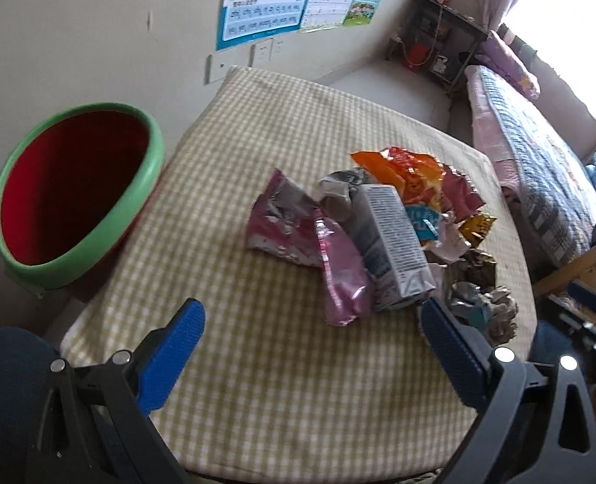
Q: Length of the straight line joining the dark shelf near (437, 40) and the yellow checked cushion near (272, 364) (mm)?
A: About 2596 mm
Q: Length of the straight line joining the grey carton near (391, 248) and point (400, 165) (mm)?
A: About 103 mm
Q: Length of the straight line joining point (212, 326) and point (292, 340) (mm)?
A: About 65 mm
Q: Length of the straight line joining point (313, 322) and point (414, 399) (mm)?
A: About 124 mm
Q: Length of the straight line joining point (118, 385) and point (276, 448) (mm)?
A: About 162 mm
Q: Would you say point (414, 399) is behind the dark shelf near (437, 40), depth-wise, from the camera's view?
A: No
